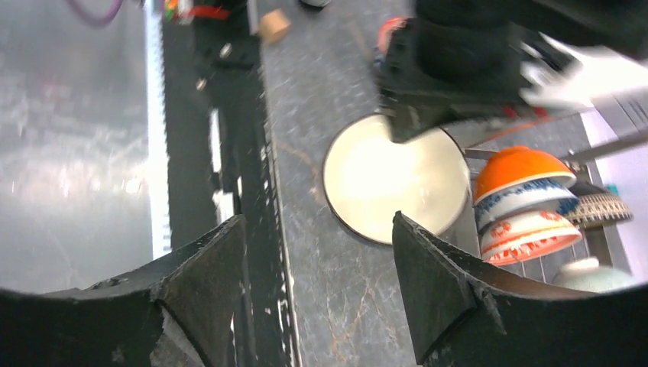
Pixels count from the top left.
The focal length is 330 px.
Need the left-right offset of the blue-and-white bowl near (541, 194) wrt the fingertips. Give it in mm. 248 millimeters to the right, roughly.
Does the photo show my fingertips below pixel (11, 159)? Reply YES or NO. YES.
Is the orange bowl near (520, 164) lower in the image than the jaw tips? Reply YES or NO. NO.
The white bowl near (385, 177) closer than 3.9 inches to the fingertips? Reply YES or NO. NO.
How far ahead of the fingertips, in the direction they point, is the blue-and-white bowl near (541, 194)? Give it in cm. The blue-and-white bowl near (541, 194): 14.3 centimeters.
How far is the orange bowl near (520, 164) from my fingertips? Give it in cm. Looks like 34.0 centimeters.
